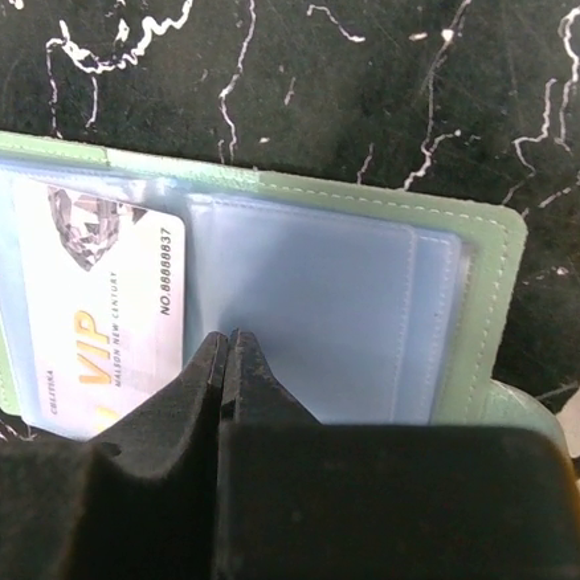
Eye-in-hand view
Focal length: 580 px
[request] would sliding the whitish VIP card at (102, 246) to the right take it further from the gripper?
[reply] Nope.
[request] With the card holder at (363, 273) as the goal, is the required motion of the whitish VIP card at (102, 246) to the left or to the right in the image?
[reply] Right.
[request] Would a 0.04 metres advance along the gripper axis move the fingertips beyond the level of the whitish VIP card at (102, 246)?
[reply] Yep.
